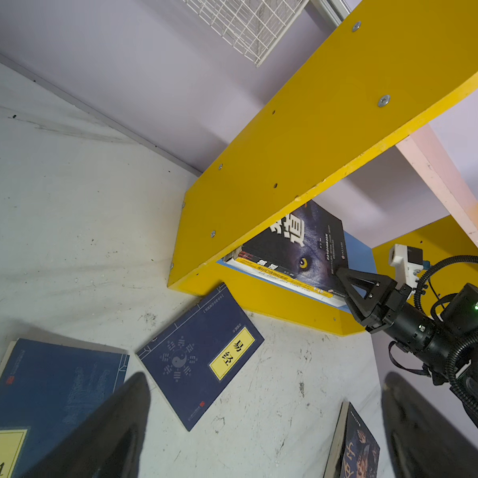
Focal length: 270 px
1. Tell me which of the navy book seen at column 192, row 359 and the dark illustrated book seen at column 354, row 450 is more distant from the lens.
The dark illustrated book.
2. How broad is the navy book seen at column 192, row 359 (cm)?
Approx. 17.9 cm.
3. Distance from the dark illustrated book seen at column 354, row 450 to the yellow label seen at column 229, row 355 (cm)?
Approx. 37.6 cm.
